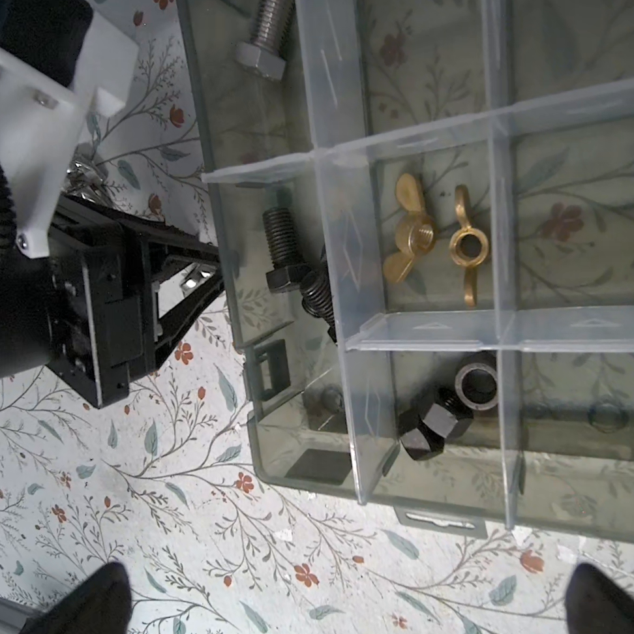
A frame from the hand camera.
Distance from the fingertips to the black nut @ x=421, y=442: 128 mm.
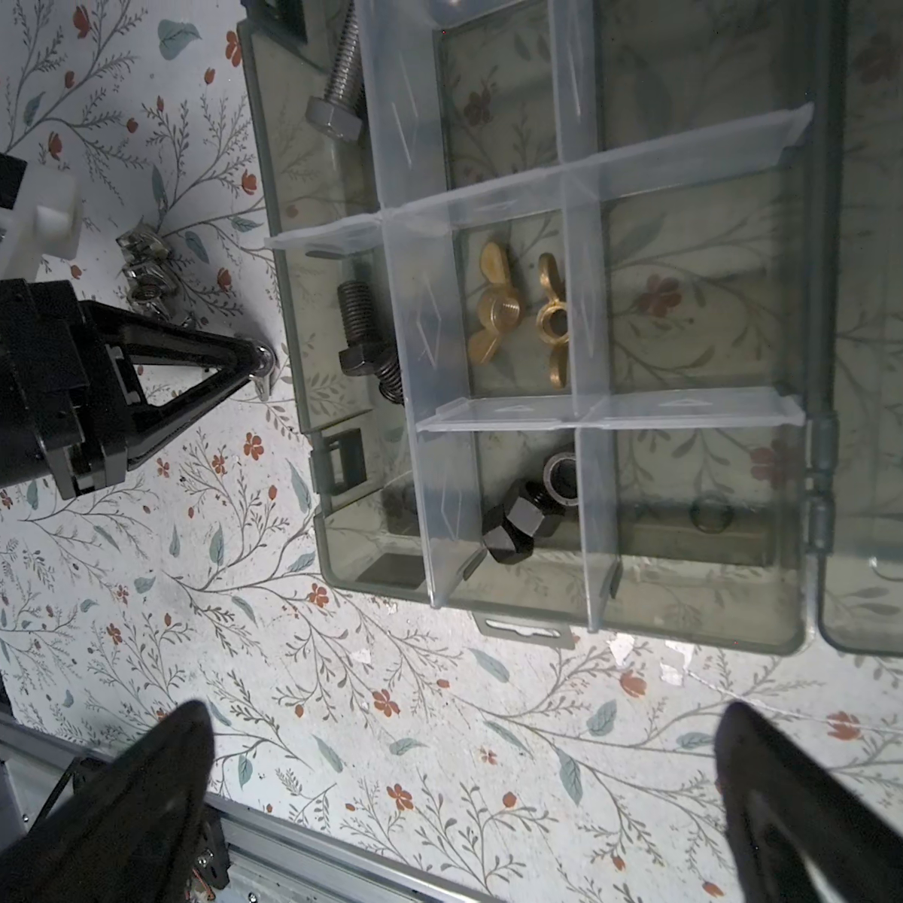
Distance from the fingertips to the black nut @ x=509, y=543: 130 mm.
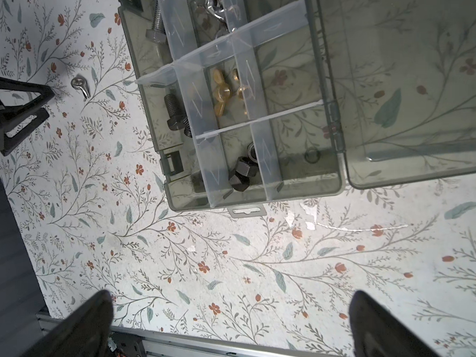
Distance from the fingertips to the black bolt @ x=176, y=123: 232 mm.
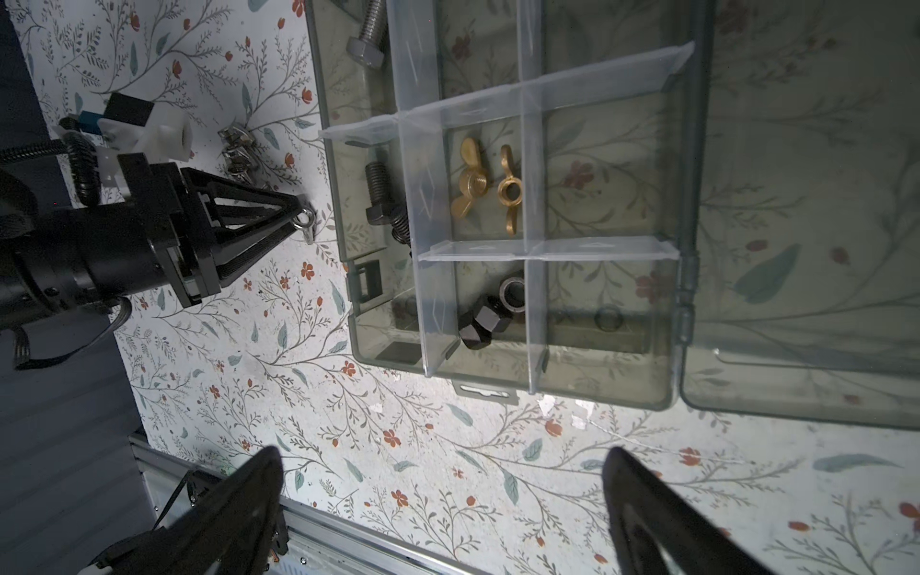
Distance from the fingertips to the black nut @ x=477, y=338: 126 mm.
